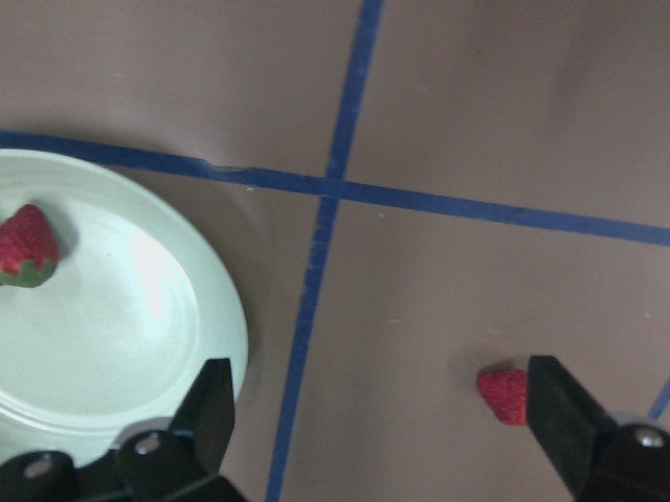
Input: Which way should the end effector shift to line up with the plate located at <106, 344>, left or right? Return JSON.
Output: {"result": "left"}
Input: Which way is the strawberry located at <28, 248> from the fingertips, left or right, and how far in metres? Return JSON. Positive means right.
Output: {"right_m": -0.155}
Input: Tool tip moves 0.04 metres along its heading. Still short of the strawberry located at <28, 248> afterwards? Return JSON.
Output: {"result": true}
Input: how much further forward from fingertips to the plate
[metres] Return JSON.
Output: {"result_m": 0.087}
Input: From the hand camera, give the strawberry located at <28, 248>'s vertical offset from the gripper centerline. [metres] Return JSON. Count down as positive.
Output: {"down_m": -0.026}
